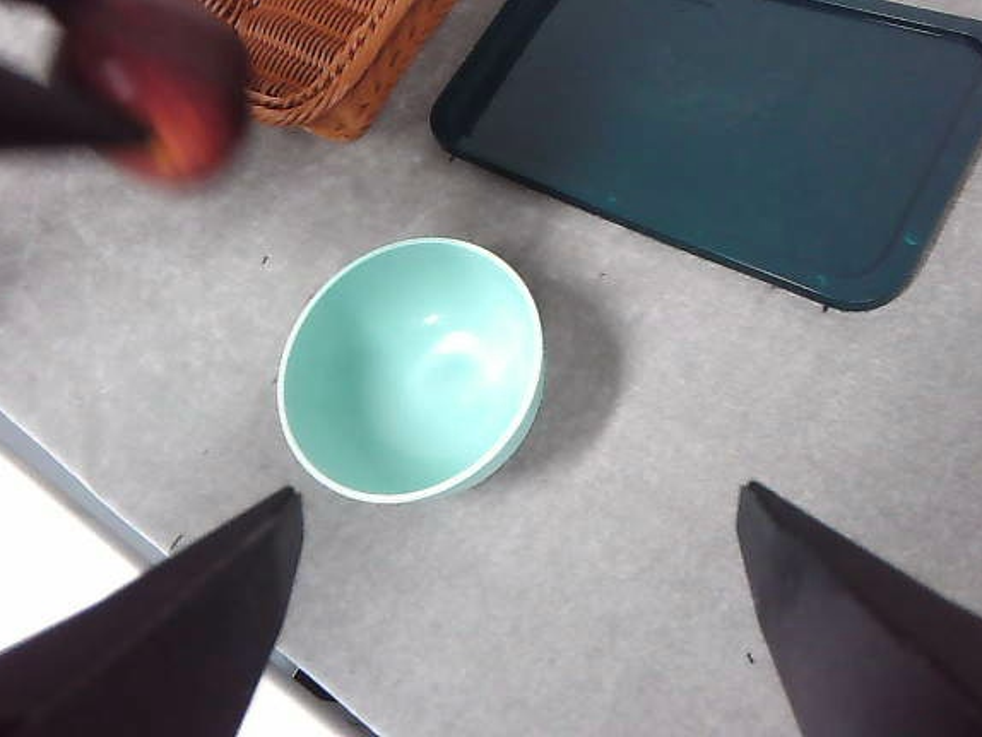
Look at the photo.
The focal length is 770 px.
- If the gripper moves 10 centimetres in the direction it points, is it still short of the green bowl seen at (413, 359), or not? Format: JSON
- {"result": true}
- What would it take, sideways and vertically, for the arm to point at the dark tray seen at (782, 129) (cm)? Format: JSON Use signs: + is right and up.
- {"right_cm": 12.9, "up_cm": 2.4}
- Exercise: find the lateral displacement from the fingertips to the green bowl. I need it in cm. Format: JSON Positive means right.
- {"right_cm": -5.4}
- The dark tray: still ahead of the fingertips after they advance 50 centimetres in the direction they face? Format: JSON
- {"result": false}
